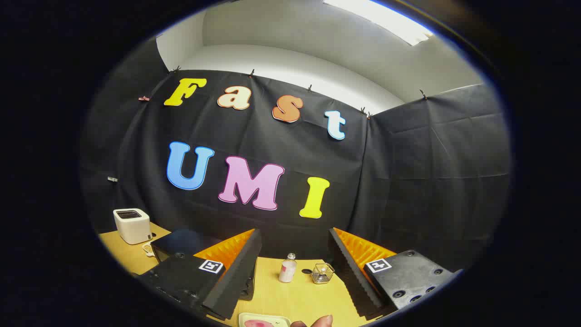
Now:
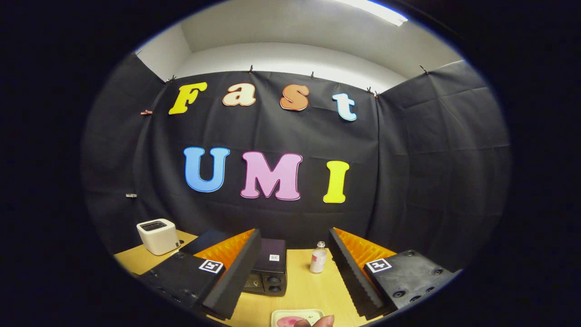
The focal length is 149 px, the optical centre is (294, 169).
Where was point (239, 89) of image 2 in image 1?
[236, 91]
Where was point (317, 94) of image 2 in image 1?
[310, 108]
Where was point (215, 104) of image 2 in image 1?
[210, 103]
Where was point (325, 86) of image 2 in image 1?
[320, 102]
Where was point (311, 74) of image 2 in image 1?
[309, 87]
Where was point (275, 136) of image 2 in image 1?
[261, 144]
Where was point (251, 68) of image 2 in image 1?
[252, 72]
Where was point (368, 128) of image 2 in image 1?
[354, 149]
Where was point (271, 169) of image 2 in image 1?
[252, 176]
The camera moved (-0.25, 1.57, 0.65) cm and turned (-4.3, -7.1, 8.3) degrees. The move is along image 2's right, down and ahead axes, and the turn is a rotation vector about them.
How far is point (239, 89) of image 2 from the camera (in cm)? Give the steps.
Match in image 1: (236, 91)
Lens distortion: too large to triangulate
Depth ≈ 89.3 cm
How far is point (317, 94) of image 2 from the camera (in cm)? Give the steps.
Match in image 1: (310, 108)
Lens distortion: too large to triangulate
Depth ≈ 96.6 cm
